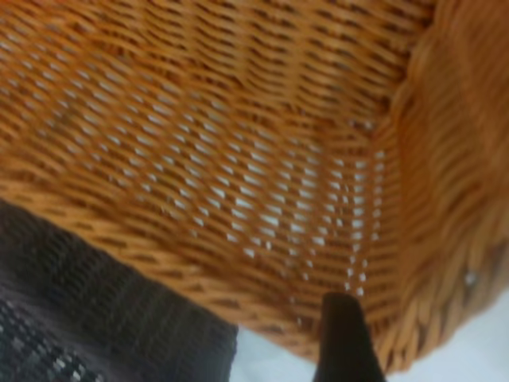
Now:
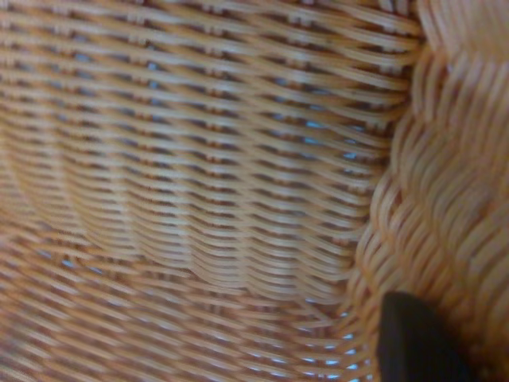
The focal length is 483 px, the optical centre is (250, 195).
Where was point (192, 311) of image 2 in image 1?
[235, 117]
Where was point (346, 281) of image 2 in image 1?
[390, 98]
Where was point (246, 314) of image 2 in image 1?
[286, 128]
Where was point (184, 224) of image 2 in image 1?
[245, 19]
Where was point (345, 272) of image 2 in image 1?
[393, 86]
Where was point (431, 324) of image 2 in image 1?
on the gripper
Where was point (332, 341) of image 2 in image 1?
[364, 158]
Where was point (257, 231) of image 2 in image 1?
[316, 31]
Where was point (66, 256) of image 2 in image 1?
[120, 49]
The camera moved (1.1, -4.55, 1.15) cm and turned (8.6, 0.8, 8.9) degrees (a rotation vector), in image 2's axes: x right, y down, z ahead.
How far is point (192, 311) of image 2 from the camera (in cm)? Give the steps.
In image 1: (235, 117)
Lens distortion: small
Without the rotation = (235, 117) rotated by (-8.6, -0.8, -8.9) degrees = (222, 194)
Shift in y = 194 - 311 = -117 px
Pixels from centre = 194 - 195 = -1 px
Depth = (focal length * move down - pixels from centre * move ahead) / shift = (483 * (-4.55) - (-1) * 1.15) / (-117) = (-2197.65 - (-1.15)) / (-117) = -2196.5 / (-117) = 18.8 cm
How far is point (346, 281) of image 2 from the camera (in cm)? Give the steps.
In image 1: (390, 98)
Lens distortion: small
Without the rotation = (390, 98) rotated by (-8.6, -0.8, -8.9) degrees = (369, 152)
Shift in y = 152 - 281 = -129 px
Pixels from centre = 152 - 195 = -43 px
Depth = (focal length * move down - pixels from centre * move ahead) / shift = (483 * (-4.55) - (-43) * 1.15) / (-129) = (-2197.65 - (-49.45)) / (-129) = -2148.2 / (-129) = 16.7 cm
